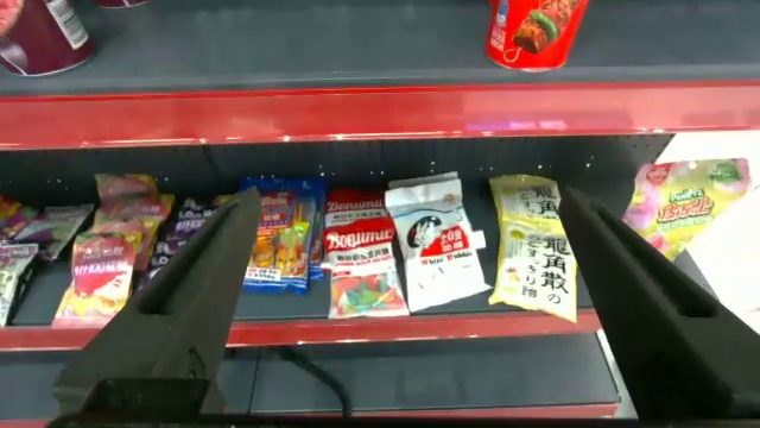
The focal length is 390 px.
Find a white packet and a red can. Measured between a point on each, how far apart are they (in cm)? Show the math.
White packet: pixel (434, 227), depth ≈ 66.7 cm
Red can: pixel (534, 24), depth ≈ 28.0 cm
Difference across the image ≈ 15.9 cm
Depth difference = 66.7 − 28.0 = 38.7 cm
Distance = √(difference across the image² + depth difference²) = √(15.9² + 38.7²) = 41.8 cm
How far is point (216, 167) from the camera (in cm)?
74.7
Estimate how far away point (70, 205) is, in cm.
81.7
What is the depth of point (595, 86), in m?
0.299
